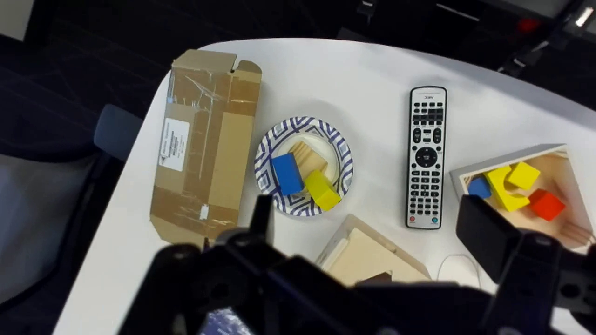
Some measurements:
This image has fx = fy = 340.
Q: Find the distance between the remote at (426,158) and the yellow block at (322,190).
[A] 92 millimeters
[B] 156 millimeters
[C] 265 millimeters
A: B
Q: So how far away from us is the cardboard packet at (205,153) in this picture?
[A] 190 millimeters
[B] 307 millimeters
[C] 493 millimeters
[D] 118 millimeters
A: C
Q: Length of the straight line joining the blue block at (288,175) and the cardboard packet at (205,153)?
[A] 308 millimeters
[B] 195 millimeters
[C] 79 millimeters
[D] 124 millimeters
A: D
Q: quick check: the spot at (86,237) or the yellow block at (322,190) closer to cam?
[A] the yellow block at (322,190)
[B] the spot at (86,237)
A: A
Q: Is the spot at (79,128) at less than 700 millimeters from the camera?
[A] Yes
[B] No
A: B
